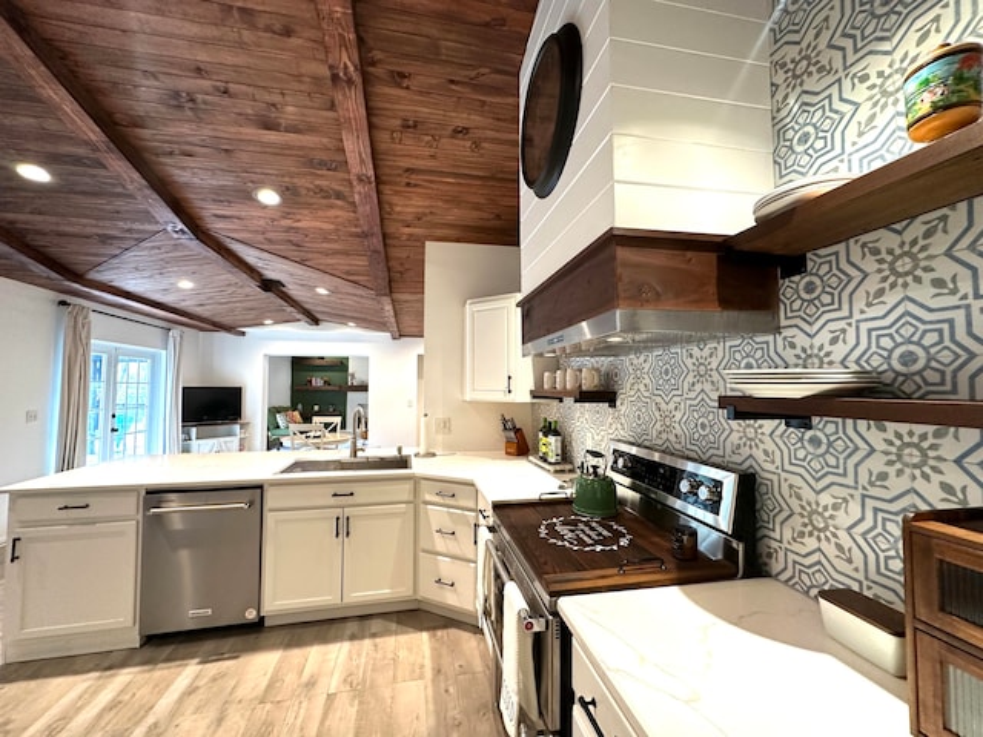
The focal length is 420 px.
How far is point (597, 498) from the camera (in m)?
1.642
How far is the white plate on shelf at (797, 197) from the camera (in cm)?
82.6
